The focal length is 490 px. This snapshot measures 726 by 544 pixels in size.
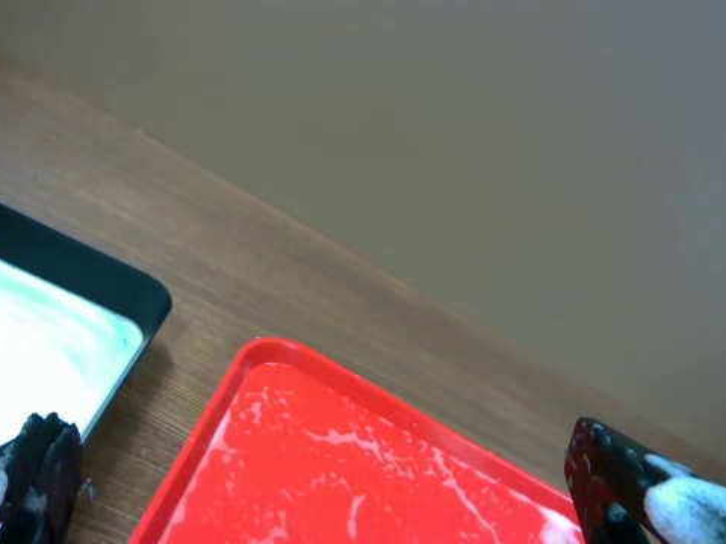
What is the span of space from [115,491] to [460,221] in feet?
1.572

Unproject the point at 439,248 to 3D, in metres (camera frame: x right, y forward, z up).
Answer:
(0.094, 0.628, 0.029)

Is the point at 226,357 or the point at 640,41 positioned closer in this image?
the point at 226,357

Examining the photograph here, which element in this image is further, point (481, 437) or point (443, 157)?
point (443, 157)

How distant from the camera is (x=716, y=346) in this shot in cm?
66.2

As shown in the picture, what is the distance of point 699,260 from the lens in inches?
24.11

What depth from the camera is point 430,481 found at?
365 millimetres

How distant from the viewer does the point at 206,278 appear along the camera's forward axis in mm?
418

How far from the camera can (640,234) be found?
1.978 ft

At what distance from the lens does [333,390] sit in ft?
1.266

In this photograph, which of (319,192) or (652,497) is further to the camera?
(319,192)

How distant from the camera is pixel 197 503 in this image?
0.250 m

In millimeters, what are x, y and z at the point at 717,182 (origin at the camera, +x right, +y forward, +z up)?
(391, 571, 100)

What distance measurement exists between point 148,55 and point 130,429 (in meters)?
0.458

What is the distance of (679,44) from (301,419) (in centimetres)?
51.9

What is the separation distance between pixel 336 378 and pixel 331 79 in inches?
13.45

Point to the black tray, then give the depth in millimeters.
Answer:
(65,265), 304 millimeters

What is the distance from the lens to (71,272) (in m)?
0.306
